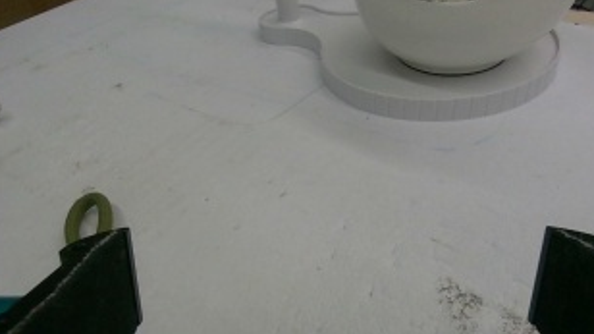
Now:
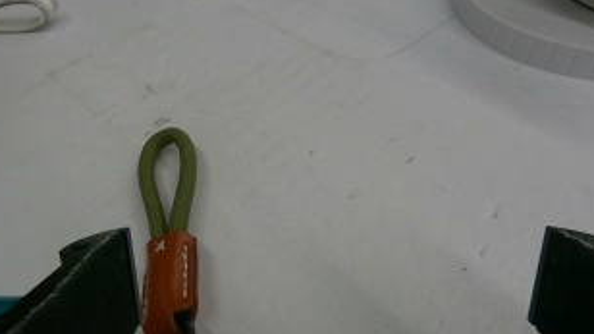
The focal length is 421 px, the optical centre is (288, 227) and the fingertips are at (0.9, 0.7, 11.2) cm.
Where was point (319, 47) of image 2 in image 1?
[217, 118]
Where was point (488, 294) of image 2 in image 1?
[335, 284]
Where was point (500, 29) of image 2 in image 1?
[351, 91]
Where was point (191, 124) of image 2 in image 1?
[111, 189]
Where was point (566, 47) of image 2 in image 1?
[396, 99]
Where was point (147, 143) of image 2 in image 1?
[73, 207]
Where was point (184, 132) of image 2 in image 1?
[103, 195]
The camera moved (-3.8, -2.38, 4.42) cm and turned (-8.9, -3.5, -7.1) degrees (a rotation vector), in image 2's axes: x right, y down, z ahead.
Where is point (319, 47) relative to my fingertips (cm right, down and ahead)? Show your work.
In image 1: (217, 118)
Lens distortion: small
Without the rotation = (217, 118) rotated by (8.9, 3.5, 7.1) degrees = (259, 39)
Disparity in x = 259 - 319 = -60 px
Pixels from centre = 259 - 288 = -29 px
Depth = (focal length * move right - pixels from centre * move ahead) / disparity = (421 * (-3.8) - (-29) * 4.42) / (-60) = (-1599.8 - (-128.18)) / (-60) = -1471.62 / (-60) = 24.5 cm
Right of the camera = (x - centre x) * depth / focal length = (319 - 288) * 24.5 / 421 = 1.8 cm
Down from the camera = (y - centre y) * depth / focal length = (47 - 227) * 24.5 / 421 = -10.5 cm
From the fingertips = (right, down, depth) - fingertips = (1.8, -10.5, 24.5) - (0.9, 0.7, 11.2) = (0.9, -11.2, 13.3) cm
Between the fingers? no
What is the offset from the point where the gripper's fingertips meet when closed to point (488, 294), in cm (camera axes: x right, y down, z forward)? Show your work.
In image 1: (335, 284)
Lens distortion: small
Without the rotation = (335, 284) rotated by (8.9, 3.5, 7.1) degrees = (357, 226)
Disparity in x = 357 - 488 = -131 px
Pixels from centre = 357 - 288 = 69 px
Depth = (focal length * move right - pixels from centre * move ahead) / disparity = (421 * (-3.8) - 69 * 4.42) / (-131) = (-1599.8 - 304.98) / (-131) = -1904.78 / (-131) = 14.5 cm
Right of the camera = (x - centre x) * depth / focal length = (488 - 288) * 14.5 / 421 = 6.9 cm
Down from the camera = (y - centre y) * depth / focal length = (294 - 227) * 14.5 / 421 = 2.3 cm
From the fingertips = (right, down, depth) - fingertips = (6.9, 2.3, 14.5) - (0.9, 0.7, 11.2) = (6.0, 1.6, 3.3) cm
Between the fingers? no
